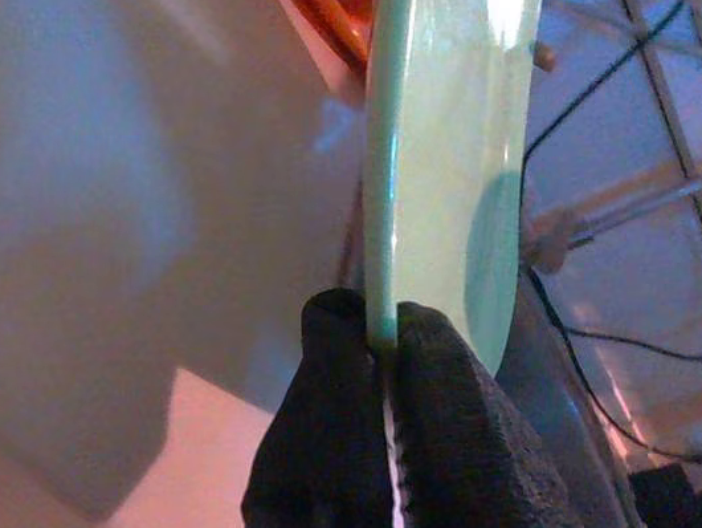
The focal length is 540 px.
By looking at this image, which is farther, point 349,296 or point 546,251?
point 546,251

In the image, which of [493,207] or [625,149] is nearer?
[493,207]

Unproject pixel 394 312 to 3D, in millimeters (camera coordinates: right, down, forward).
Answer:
(7, 8, 82)

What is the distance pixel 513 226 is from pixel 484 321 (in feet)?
0.177

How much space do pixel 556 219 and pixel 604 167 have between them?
71mm

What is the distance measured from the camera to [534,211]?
0.607m

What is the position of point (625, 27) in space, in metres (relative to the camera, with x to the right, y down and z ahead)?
(0.252, -0.217, 0.504)

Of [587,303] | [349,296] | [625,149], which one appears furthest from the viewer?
[587,303]

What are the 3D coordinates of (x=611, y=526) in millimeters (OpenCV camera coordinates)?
(276, 278, 559)

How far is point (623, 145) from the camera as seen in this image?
55.9 centimetres

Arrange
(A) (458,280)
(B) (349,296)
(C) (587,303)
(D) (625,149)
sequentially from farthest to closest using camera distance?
(C) (587,303) → (D) (625,149) → (A) (458,280) → (B) (349,296)

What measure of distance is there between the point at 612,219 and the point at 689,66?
16.9cm

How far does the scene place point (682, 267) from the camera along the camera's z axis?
0.626 m

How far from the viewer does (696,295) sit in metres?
0.642

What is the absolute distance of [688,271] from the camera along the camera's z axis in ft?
2.061

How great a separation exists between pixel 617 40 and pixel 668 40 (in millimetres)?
41

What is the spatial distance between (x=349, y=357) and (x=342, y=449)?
1.5 cm

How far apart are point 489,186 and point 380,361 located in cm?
15.6

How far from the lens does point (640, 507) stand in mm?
610

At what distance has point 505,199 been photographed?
0.793 ft

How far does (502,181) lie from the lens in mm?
238

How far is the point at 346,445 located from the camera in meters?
0.062

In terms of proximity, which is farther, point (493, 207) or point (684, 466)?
point (684, 466)
